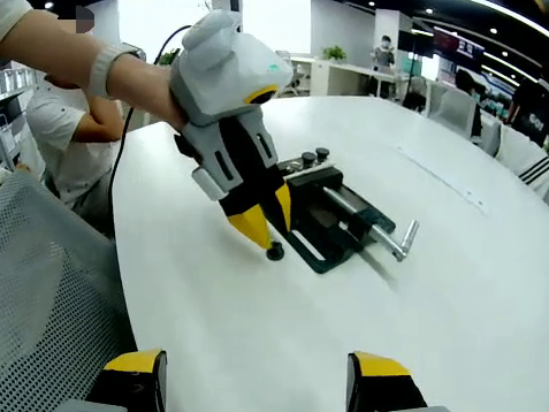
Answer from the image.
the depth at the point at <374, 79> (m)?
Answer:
3.683
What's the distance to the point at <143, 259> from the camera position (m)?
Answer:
0.238
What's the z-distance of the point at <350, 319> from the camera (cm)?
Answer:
19.5
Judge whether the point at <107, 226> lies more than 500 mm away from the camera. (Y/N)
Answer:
Y
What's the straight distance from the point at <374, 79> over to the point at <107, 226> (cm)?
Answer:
444.7
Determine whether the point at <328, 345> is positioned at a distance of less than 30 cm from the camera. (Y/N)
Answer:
Y
